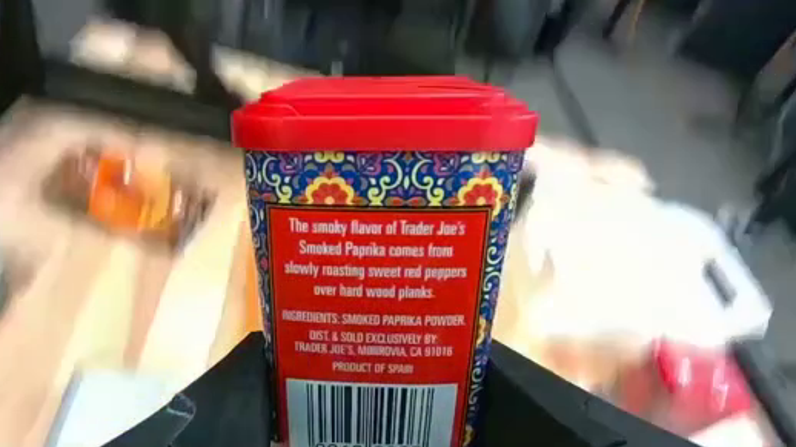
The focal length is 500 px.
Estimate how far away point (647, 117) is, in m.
3.204
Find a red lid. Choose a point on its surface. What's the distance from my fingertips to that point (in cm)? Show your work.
Where the fingertips would meet: pixel (378, 357), depth: about 10.9 cm
Red lid: pixel (364, 114), depth: about 6.9 cm
Ahead = object depth - fingertip depth = 6.9 - 10.9 = -4.0 cm
Right of the fingertips: about -0.6 cm
Down from the fingertips: about -4.0 cm
Total distance = sqrt(ahead^2 + right^2 + down^2) = sqrt((-4.0)^2 + (-0.6)^2 + (-4.0)^2) = 5.7 cm
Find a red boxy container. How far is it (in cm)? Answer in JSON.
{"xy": [384, 154], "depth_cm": 7.1}
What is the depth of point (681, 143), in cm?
304.8
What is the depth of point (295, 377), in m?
0.086
